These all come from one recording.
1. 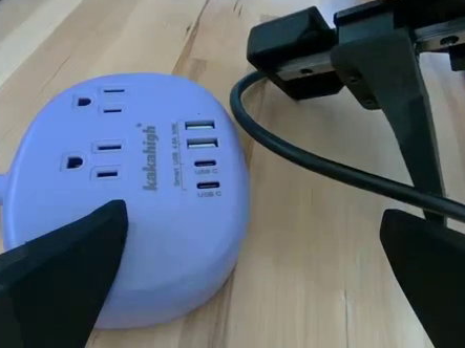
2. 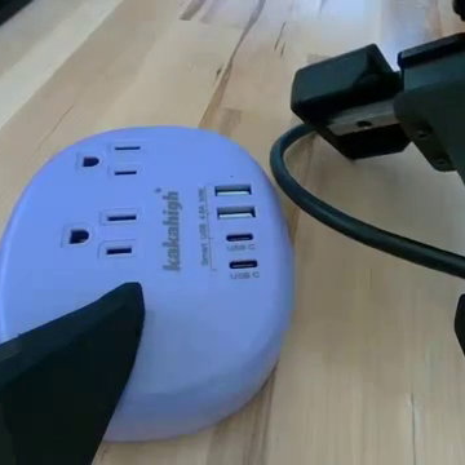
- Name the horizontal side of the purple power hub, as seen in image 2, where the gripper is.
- right
